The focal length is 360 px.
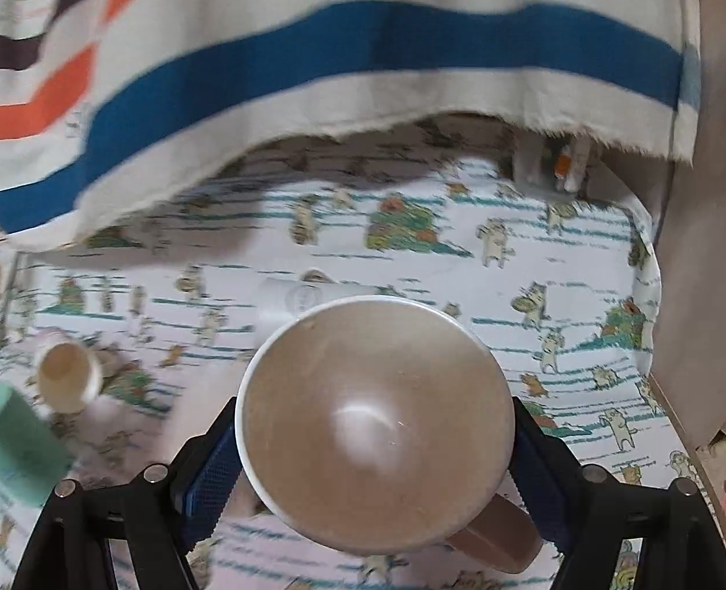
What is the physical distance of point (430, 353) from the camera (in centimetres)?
11.8

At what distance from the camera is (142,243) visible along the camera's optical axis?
38.8 cm

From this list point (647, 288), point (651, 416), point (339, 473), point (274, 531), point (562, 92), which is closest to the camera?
point (339, 473)

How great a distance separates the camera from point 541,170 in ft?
0.998

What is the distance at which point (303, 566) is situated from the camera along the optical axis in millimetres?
177

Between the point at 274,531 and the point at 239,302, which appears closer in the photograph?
the point at 274,531

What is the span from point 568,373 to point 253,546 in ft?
1.157

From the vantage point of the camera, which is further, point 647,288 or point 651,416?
point 647,288

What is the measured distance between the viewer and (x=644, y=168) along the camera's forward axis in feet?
0.997

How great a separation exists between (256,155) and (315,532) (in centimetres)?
46.3

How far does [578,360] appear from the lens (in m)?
0.352

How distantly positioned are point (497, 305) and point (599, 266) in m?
0.133

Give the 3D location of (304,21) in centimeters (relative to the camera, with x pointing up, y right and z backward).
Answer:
(21.9, -4.9, -21.8)

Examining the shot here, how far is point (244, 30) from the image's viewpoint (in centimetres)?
23.2

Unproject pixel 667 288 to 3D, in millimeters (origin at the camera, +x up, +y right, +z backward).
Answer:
(10, 337, -285)

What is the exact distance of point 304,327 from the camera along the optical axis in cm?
11.4

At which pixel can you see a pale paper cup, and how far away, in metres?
(375, 423), 0.125 metres

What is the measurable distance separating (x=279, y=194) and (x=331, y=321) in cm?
27.2
